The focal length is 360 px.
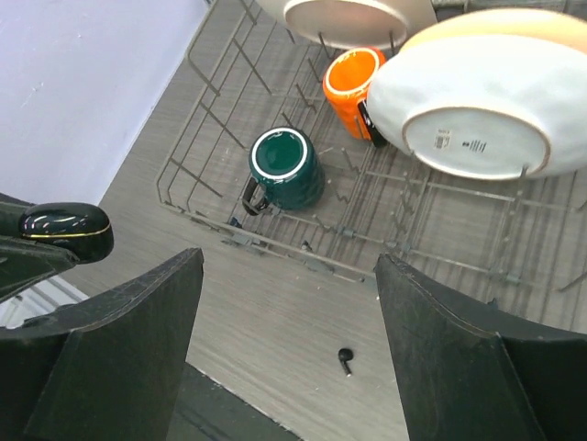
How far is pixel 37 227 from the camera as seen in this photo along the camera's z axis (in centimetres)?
22.2

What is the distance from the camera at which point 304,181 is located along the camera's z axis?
1.439ft

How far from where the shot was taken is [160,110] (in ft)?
2.46

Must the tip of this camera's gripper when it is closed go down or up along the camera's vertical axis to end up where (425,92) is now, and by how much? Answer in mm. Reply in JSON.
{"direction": "up", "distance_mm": 123}

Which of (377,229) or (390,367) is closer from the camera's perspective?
(390,367)

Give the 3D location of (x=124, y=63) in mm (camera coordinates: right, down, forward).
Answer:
(-360, -329, 752)

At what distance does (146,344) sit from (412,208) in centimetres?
43.0

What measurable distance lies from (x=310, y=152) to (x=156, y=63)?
0.58m

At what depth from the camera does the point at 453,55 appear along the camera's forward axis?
0.27 metres

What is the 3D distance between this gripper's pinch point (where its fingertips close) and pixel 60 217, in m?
0.16

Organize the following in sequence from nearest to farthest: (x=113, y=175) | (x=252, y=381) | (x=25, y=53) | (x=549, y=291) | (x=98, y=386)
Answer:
(x=98, y=386) < (x=549, y=291) < (x=252, y=381) < (x=25, y=53) < (x=113, y=175)

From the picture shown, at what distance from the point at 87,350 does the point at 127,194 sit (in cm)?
69.4

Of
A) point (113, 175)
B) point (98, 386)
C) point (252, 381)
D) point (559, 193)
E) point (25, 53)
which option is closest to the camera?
point (98, 386)

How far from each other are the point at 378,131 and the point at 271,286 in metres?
0.25

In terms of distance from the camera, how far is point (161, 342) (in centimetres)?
10.7

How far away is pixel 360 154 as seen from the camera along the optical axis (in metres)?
0.53

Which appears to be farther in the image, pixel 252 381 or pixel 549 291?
pixel 252 381

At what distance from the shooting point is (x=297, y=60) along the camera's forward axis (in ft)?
2.14

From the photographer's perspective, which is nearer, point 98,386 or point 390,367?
point 98,386

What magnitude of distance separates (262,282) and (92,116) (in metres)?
0.52

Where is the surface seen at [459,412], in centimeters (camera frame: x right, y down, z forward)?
(3.5, 4.2, 7.7)

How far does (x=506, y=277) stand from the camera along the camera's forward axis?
0.41m

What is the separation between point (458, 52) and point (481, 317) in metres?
0.24

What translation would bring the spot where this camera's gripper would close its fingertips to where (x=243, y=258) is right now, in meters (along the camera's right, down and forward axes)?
(-0.075, 0.040, 0.395)

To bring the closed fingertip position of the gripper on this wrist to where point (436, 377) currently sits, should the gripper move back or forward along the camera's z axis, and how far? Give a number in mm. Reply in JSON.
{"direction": "back", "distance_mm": 60}

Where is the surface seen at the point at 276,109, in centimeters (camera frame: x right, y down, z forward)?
(-3.2, -19.3, 62.9)

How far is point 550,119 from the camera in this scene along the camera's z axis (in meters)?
0.27
